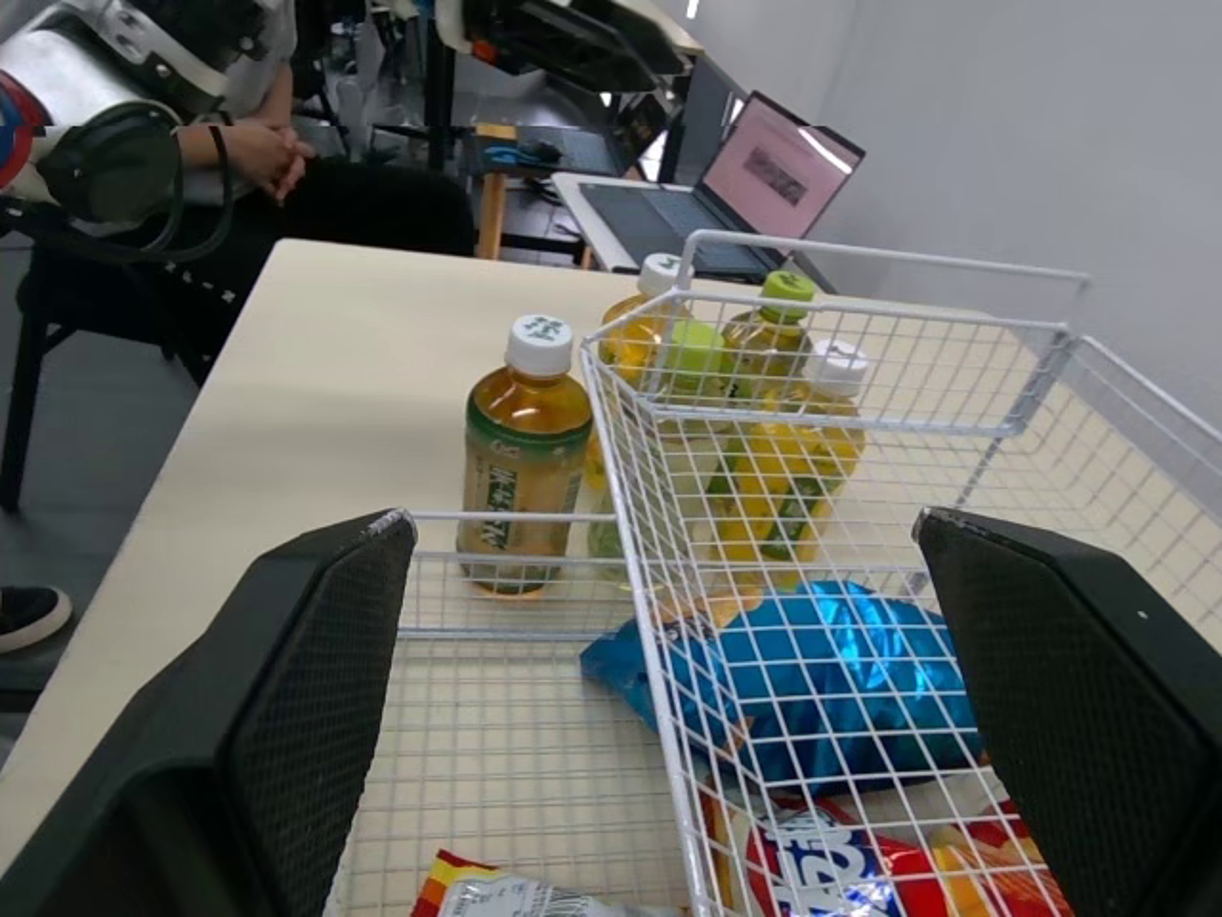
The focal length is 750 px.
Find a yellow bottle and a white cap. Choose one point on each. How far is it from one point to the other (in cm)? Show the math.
Yellow bottle: at (787, 476), depth ~ 36.4 cm
White cap: at (541, 339), depth ~ 33.6 cm
Difference in the image plane ~ 13.3 cm
Depth difference = 36.4 - 33.6 = 2.8 cm
Total distance = sqrt(difference in the image plane**2 + depth difference**2) = sqrt(13.3**2 + 2.8**2) = 13.6 cm
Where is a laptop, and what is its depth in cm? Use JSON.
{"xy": [778, 170], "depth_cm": 122.2}
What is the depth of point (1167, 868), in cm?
6.1
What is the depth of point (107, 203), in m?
0.338
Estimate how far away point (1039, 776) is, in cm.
7.6
